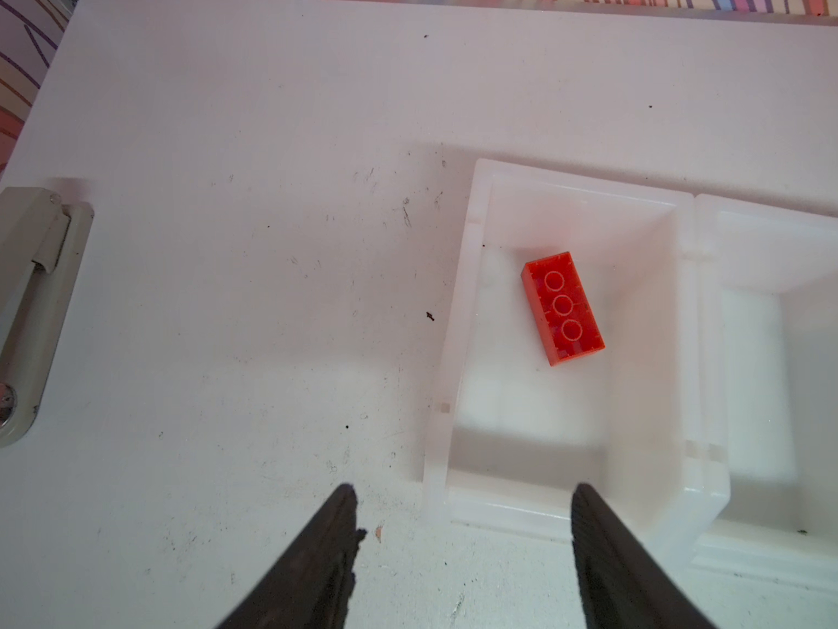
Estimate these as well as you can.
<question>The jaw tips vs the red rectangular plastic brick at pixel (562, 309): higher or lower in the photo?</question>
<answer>In the photo, the jaw tips appear lower than the red rectangular plastic brick at pixel (562, 309).</answer>
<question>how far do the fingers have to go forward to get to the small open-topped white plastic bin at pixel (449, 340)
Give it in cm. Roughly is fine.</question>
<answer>Roughly 9 cm ahead of the tips.</answer>
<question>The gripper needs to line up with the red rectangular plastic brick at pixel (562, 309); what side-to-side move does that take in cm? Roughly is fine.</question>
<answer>Something like 7 cm right.</answer>
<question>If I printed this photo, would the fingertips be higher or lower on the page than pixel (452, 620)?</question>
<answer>The fingertips are higher in the photo.</answer>
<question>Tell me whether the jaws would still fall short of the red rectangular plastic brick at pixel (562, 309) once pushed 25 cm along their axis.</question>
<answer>No</answer>
